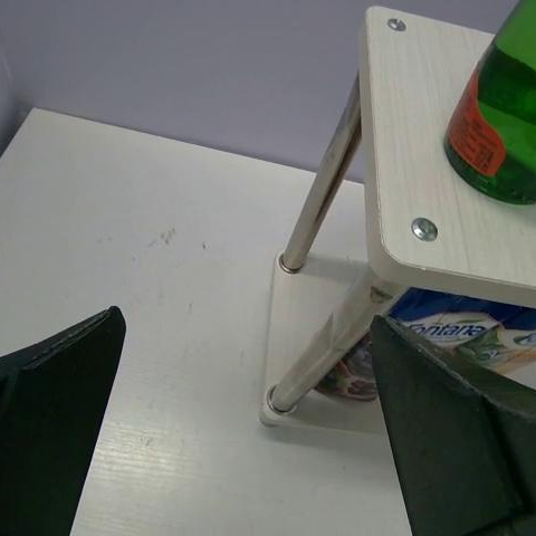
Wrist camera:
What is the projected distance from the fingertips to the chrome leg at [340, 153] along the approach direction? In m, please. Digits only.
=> 0.217
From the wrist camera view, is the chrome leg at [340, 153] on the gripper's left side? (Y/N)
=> N.
